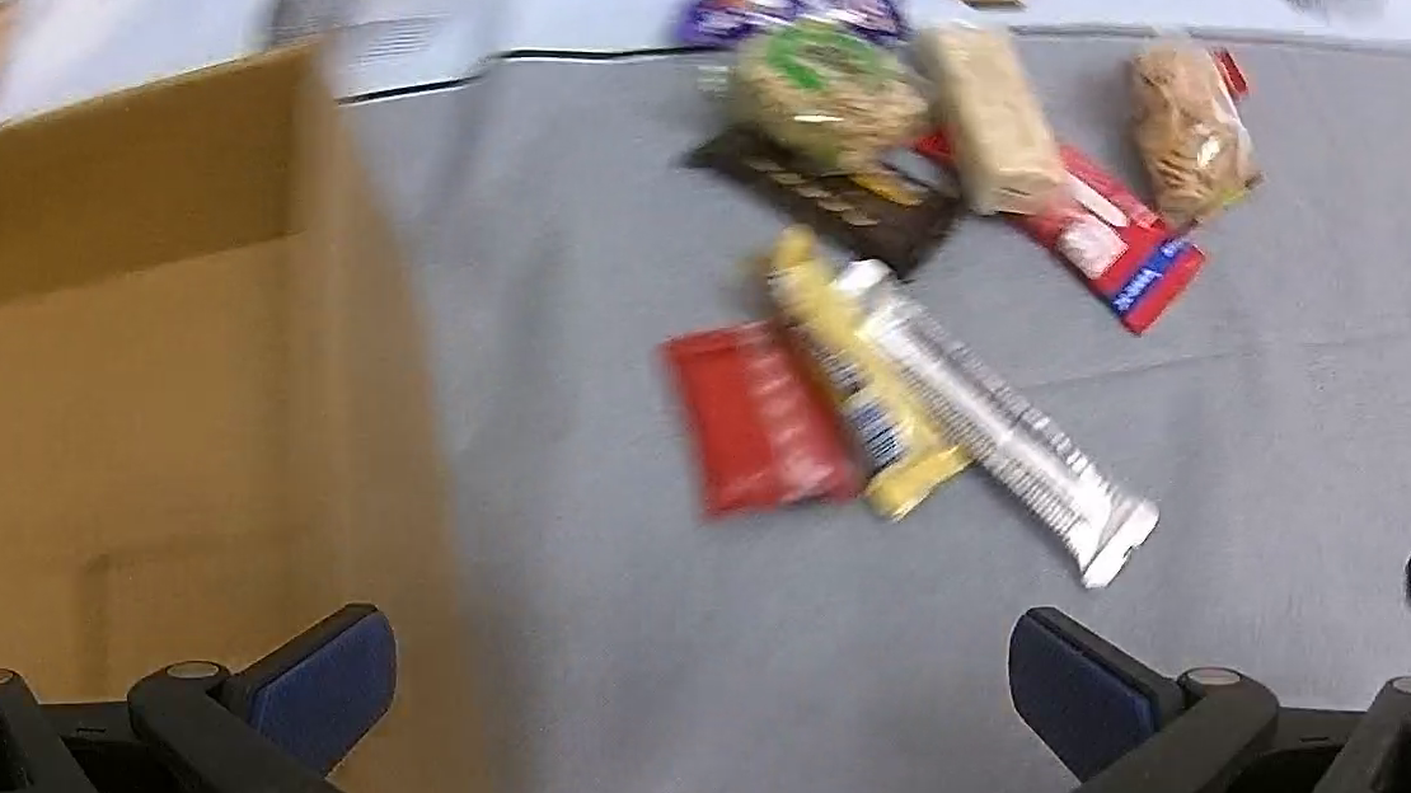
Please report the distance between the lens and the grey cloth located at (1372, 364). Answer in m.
0.375 meters.
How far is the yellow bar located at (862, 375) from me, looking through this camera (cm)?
The depth is 34.4 centimeters.
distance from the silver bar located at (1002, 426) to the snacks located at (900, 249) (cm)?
Approximately 8.7 centimeters.
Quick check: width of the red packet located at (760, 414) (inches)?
2.1 inches or so.
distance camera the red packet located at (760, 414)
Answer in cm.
It's 35.8 centimeters away.
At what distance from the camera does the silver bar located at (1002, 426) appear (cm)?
Looks like 35.0 centimeters.
